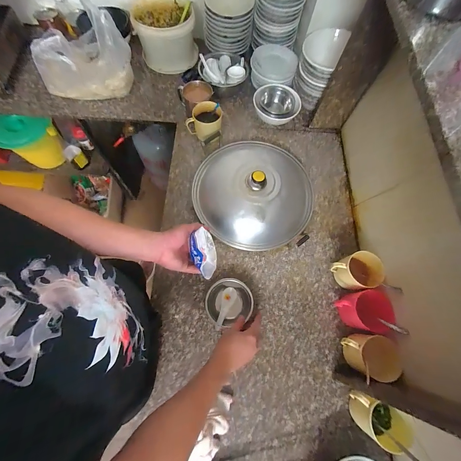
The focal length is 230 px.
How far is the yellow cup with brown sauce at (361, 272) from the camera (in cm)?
63.3
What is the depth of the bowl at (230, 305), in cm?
62.1
